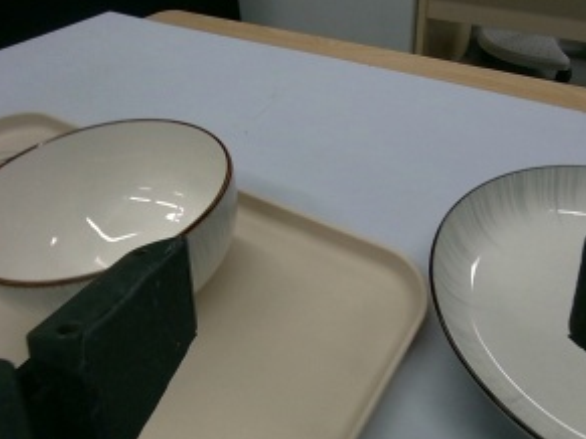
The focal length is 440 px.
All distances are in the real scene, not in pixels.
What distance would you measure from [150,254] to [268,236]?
0.582 feet

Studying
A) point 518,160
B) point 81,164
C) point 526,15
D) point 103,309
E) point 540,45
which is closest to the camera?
point 103,309

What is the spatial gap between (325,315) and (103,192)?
0.136m

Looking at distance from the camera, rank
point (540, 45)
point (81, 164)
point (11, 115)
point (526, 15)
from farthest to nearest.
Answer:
point (540, 45), point (526, 15), point (11, 115), point (81, 164)

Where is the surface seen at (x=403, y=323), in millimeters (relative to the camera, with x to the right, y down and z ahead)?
(53, 49, 202)

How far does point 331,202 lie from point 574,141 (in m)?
0.191

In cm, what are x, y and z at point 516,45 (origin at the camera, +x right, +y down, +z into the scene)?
(87.1, -68.1, 162.1)

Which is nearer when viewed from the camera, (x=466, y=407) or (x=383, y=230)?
(x=466, y=407)

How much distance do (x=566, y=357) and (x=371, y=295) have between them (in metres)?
0.093

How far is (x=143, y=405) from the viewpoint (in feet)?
0.246

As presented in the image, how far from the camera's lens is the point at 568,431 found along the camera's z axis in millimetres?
156

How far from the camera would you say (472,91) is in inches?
14.76

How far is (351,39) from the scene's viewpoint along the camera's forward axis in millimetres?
1515

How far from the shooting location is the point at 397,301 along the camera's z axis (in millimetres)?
213

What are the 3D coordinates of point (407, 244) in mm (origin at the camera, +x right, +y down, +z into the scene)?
(66, 14, 244)

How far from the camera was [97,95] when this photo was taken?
433 mm

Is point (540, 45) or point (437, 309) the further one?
point (540, 45)

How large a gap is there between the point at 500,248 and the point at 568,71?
68.59 inches

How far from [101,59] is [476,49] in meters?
1.731

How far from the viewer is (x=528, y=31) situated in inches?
47.53

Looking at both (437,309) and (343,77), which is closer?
(437,309)

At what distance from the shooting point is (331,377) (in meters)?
0.188

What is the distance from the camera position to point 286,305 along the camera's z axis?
22.1cm
